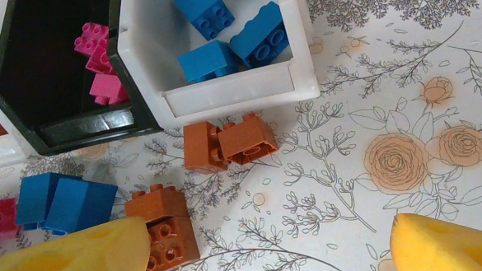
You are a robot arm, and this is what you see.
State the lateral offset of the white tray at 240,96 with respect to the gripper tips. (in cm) 1.8 centimeters to the left
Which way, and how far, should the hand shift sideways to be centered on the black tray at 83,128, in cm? 14.6 centimeters to the left
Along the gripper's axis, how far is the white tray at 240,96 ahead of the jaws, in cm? ~13.4 centimeters
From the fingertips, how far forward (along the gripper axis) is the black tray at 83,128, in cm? ~15.6 centimeters
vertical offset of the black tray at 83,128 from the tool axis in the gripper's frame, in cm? 5.0 centimeters down
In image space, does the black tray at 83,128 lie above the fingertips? yes
